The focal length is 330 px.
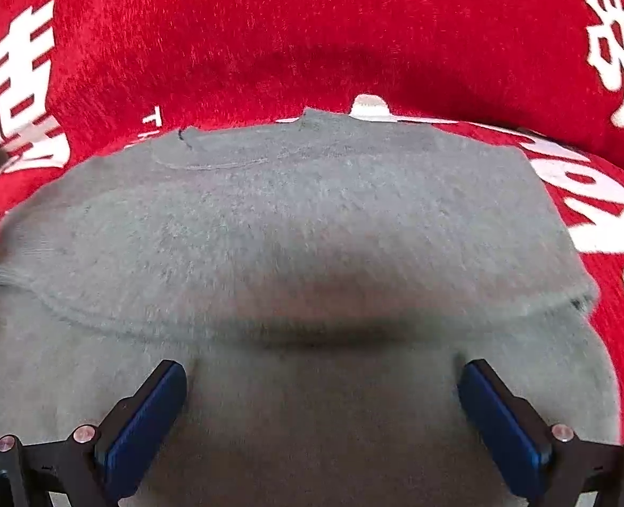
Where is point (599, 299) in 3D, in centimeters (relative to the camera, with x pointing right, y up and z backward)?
(15.7, -2.3, -12.6)

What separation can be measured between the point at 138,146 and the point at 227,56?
12.3 cm

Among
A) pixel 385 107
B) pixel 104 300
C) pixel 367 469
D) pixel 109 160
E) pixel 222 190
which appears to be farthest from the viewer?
pixel 385 107

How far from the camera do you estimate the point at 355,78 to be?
10.97 inches

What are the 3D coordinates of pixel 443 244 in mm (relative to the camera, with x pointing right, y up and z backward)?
(65, 5, -155)

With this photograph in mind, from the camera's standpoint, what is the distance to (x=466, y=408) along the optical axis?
0.10m

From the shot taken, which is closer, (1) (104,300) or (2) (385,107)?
(1) (104,300)

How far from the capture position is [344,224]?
0.557 feet

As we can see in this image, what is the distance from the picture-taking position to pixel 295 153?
229mm

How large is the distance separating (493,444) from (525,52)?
309 mm

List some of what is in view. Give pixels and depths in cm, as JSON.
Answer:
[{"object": "sweater", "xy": [278, 237], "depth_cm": 16.7}]

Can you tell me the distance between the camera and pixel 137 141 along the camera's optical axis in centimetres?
32.6

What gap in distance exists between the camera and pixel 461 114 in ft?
0.95

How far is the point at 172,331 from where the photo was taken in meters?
0.13

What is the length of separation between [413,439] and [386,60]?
28.5 cm

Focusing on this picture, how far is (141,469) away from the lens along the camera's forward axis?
0.220 ft

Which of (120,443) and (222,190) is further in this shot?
(222,190)

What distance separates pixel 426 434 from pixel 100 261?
0.19 meters
